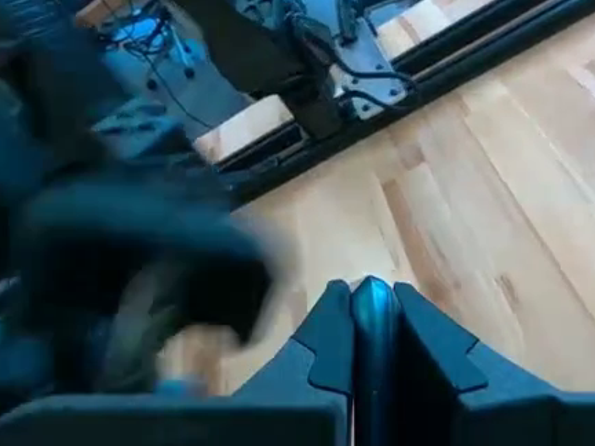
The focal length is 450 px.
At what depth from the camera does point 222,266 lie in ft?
0.398

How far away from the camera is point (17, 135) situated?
19.9cm

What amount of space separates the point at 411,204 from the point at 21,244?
12.65 inches

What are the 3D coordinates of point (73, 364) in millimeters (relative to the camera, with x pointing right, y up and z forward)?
(-61, -39, 126)

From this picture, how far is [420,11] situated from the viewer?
547 millimetres

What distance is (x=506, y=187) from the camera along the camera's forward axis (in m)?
0.338

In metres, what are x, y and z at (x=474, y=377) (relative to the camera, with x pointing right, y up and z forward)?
(0.025, -0.022, 0.060)

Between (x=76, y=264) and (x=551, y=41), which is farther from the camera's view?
(x=551, y=41)

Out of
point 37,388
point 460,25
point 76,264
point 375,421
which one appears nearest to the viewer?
point 375,421

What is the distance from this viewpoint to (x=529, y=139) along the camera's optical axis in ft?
1.152

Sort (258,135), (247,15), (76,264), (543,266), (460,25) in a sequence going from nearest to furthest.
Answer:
1. (76,264)
2. (543,266)
3. (247,15)
4. (460,25)
5. (258,135)

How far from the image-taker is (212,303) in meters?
0.127

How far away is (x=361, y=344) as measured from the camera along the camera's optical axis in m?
0.077

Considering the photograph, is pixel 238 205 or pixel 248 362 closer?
pixel 248 362

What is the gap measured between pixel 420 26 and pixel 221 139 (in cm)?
30.0

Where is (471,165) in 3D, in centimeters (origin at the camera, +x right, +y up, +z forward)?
(14.8, 4.8, 36.9)

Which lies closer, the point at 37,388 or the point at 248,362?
the point at 37,388

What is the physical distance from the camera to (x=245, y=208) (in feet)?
1.688

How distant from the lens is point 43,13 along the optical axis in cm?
21.7

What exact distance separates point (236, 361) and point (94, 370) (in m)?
0.277

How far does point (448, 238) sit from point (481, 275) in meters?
0.044

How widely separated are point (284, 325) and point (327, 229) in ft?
0.324

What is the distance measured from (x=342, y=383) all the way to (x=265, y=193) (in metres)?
0.454
